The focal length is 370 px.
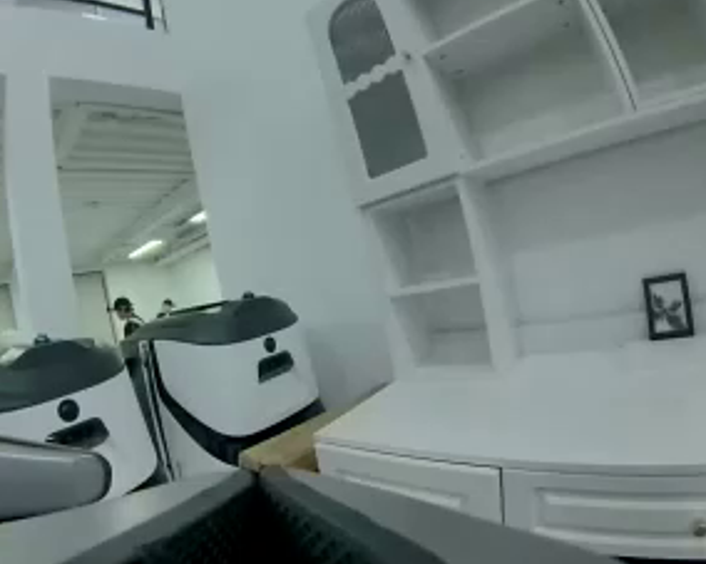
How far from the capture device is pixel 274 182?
5.552ft

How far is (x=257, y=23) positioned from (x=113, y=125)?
1.57m

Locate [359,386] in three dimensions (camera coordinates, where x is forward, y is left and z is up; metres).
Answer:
(1.535, -0.033, -0.428)

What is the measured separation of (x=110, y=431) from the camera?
0.78m

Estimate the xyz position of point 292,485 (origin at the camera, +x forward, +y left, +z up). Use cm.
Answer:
(9.6, 1.5, -5.7)

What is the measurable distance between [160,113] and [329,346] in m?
2.09

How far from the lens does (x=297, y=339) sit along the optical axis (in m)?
1.36

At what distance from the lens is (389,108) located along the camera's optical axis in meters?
1.01

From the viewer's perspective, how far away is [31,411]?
0.61 m

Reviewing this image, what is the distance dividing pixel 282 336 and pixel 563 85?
3.841ft

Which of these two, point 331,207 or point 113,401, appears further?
point 331,207

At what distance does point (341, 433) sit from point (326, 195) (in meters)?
1.00

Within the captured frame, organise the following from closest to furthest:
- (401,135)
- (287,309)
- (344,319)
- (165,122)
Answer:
(401,135)
(287,309)
(344,319)
(165,122)

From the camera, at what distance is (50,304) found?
1.27m

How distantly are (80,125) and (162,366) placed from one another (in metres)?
2.18

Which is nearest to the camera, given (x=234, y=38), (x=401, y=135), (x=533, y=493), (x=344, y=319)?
(x=533, y=493)

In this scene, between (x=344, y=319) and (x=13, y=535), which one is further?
(x=344, y=319)

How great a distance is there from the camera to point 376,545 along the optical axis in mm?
69

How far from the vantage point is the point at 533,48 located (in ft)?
3.26

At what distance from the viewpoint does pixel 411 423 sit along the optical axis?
801mm

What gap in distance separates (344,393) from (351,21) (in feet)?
4.54

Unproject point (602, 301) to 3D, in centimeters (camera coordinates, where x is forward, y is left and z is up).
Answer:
(101.0, -70.2, -5.3)
